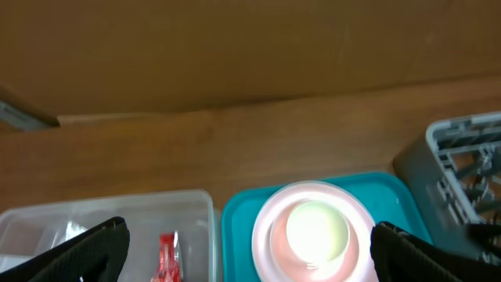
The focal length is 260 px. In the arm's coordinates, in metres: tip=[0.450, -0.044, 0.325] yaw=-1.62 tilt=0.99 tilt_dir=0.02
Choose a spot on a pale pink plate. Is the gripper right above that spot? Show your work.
Pale pink plate: pixel (279, 267)
Going straight down, the gripper lands at: (271, 276)
Error right in the image ≈ 0.012 m
Error up in the image ≈ 0.008 m
Image right, in the arm's axes = (cos(yaw), sin(yaw)) = (cos(-1.62), sin(-1.62)) = (-0.049, -0.999)
Image up, in the arm's axes = (-sin(yaw), cos(yaw)) = (0.999, -0.049)
Move = error right × image right + error up × image up = 0.012 × (-0.049, -0.999) + 0.008 × (0.999, -0.049) = (0.007, -0.012) m
New position = tip + move = (0.450, -0.044) + (0.007, -0.012) = (0.457, -0.056) m
Length of the move = √(0.007² + (-0.012)²) = 0.014 m
Lined up (within 0.02 m)? 0.014 < 0.02, so yes
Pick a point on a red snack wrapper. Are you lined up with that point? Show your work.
Red snack wrapper: pixel (169, 269)
Going straight down, the gripper lands at: (271, 276)
Error right in the image ≈ -0.147 m
Error up in the image ≈ 0.007 m
Image right, in the arm's axes = (cos(yaw), sin(yaw)) = (cos(-1.62), sin(-1.62)) = (-0.049, -0.999)
Image up, in the arm's axes = (-sin(yaw), cos(yaw)) = (0.999, -0.049)
Move = error right × image right + error up × image up = -0.147 × (-0.049, -0.999) + 0.007 × (0.999, -0.049) = (0.014, 0.147) m
New position = tip + move = (0.450, -0.044) + (0.014, 0.147) = (0.464, 0.103) m
Length of the move = √(0.014² + 0.147²) = 0.148 m
Lined up (within 0.02 m)? 0.148 ≥ 0.02, so no
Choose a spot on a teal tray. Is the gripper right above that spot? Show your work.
Teal tray: pixel (378, 189)
Going straight down, the gripper lands at: (271, 276)
Error right in the image ≈ 0.179 m
Error up in the image ≈ 0.127 m
Image right, in the arm's axes = (cos(yaw), sin(yaw)) = (cos(-1.62), sin(-1.62)) = (-0.049, -0.999)
Image up, in the arm's axes = (-sin(yaw), cos(yaw)) = (0.999, -0.049)
Move = error right × image right + error up × image up = 0.179 × (-0.049, -0.999) + 0.127 × (0.999, -0.049) = (0.118, -0.185) m
New position = tip + move = (0.450, -0.044) + (0.118, -0.185) = (0.568, -0.229) m
Length of the move = √(0.118² + (-0.185)²) = 0.219 m
Lined up (within 0.02 m)? 0.219 ≥ 0.02, so no
